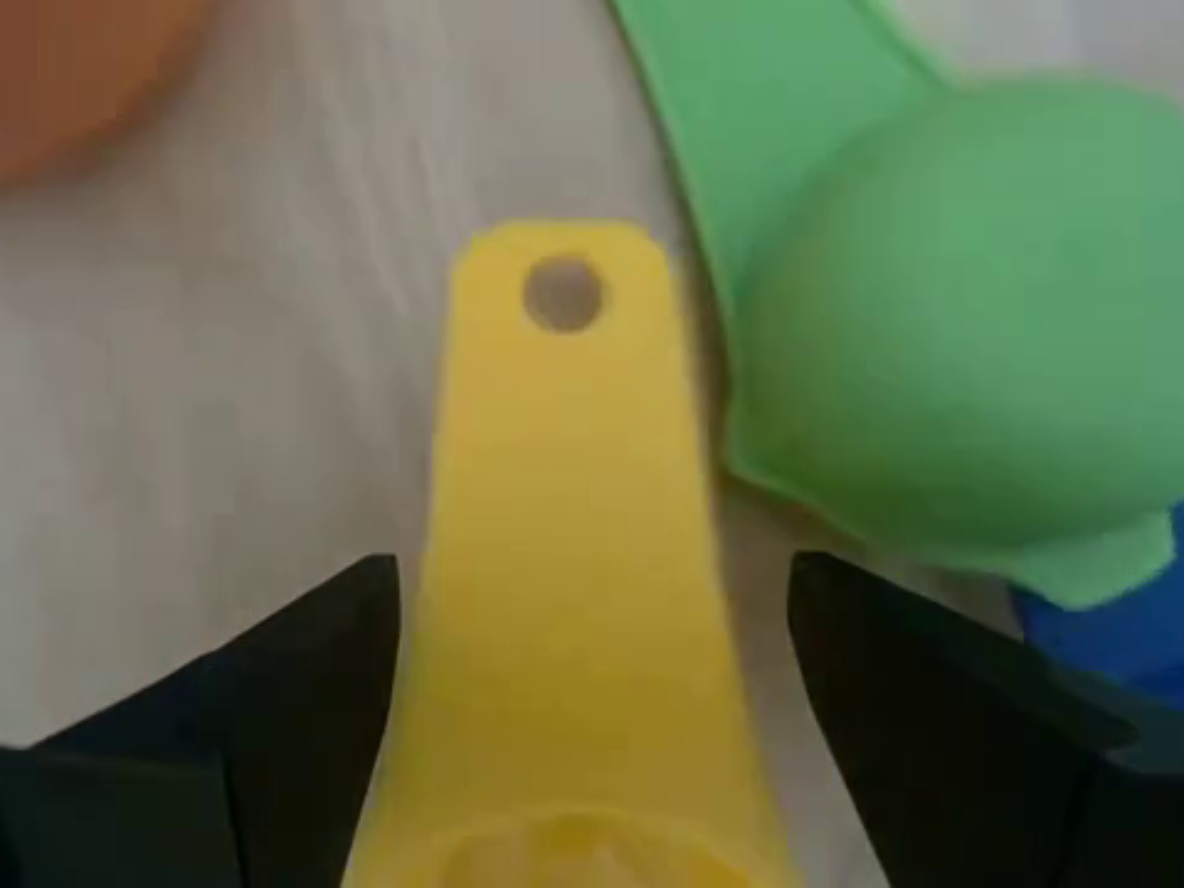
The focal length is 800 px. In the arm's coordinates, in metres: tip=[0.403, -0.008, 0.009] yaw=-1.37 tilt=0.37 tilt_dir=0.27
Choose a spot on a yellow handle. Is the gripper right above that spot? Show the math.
Yellow handle: pixel (568, 775)
Going straight down, the gripper lands at: (591, 585)
Gap right in the image ≈ -0.004 m
Gap up in the image ≈ -0.015 m
Image right, in the arm's axes = (cos(yaw), sin(yaw)) = (cos(-1.37), sin(-1.37)) = (0.199, -0.980)
Image up, in the arm's axes = (-sin(yaw), cos(yaw)) = (0.980, 0.199)
Move = gap right · image right + gap up · image up = -0.004 · (0.199, -0.980) + (-0.015) · (0.980, 0.199) = (-0.015, 0.001) m
Goal = tip + move = (0.403, -0.008) + (-0.015, 0.001) = (0.388, -0.007) m
Length of the move = √((-0.015)² + 0.001²) = 0.015 m
Lined up (within 0.02 m)? 0.015 < 0.02, so yes
